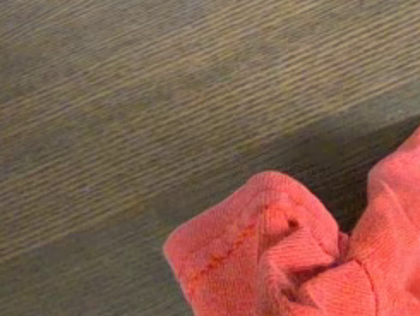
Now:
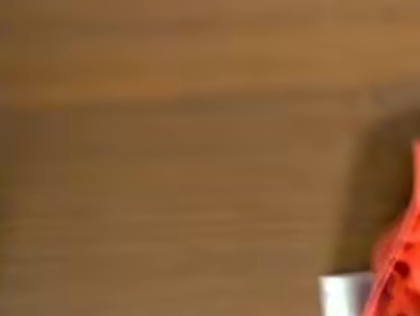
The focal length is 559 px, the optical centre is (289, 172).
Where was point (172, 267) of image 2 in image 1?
out of view
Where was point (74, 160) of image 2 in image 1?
out of view
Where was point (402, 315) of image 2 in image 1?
out of view
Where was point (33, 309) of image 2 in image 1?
out of view
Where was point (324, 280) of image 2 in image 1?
out of view
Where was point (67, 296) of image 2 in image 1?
out of view
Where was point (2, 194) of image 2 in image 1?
out of view
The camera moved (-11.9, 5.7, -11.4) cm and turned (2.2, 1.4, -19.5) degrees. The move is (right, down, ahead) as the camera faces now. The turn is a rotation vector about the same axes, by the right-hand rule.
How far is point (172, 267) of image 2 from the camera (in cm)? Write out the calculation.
In image 1: out of view, so can't triangulate
Depth by eye ≈ 35.4 cm
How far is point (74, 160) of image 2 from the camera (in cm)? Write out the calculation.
In image 1: out of view, so can't triangulate
Depth by eye ≈ 35.9 cm
